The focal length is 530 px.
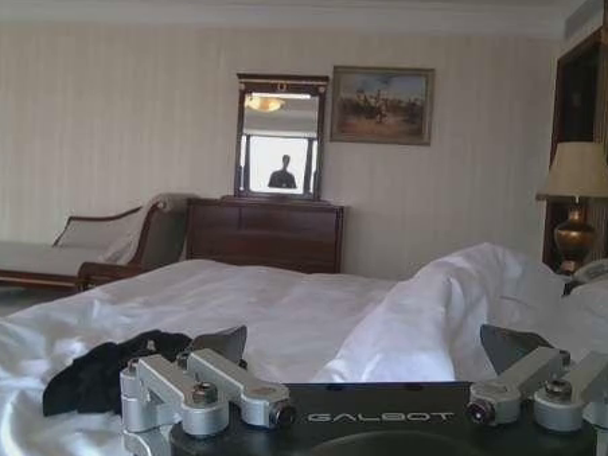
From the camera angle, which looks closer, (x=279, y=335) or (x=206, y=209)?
(x=279, y=335)

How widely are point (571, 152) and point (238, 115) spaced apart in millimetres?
2516

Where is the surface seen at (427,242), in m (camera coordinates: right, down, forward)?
(0.971, 0.115, 4.129)

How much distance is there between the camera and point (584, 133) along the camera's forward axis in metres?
3.712

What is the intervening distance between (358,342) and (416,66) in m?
3.729

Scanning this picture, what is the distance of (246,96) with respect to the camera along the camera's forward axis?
13.866ft

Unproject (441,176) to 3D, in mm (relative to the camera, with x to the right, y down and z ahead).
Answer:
(1081, -401, 4085)

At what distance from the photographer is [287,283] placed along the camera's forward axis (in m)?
1.986

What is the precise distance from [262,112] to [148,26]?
3.938ft

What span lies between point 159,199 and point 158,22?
5.376 ft

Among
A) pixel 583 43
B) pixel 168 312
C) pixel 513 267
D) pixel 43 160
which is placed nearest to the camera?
pixel 513 267

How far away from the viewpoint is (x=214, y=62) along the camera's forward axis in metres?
4.294

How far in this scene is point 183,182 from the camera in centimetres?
438.4

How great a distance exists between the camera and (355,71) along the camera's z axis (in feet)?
13.535

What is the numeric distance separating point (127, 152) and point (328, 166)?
1675mm

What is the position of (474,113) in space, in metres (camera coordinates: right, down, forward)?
(1.323, -0.890, 4.021)

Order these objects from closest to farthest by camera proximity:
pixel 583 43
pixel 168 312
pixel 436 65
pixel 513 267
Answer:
1. pixel 513 267
2. pixel 168 312
3. pixel 583 43
4. pixel 436 65

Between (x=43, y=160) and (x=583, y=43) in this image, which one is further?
(x=43, y=160)

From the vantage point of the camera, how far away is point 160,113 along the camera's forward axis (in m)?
4.380

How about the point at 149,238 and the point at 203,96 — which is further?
the point at 203,96

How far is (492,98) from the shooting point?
13.102 feet

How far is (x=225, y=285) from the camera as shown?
1850 mm

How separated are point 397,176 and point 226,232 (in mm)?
1387
